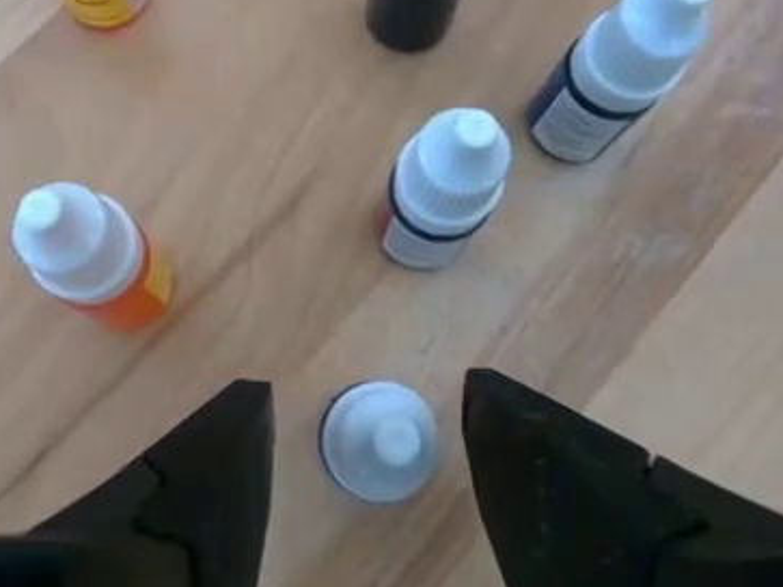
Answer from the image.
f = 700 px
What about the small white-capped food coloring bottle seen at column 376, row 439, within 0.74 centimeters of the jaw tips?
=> No
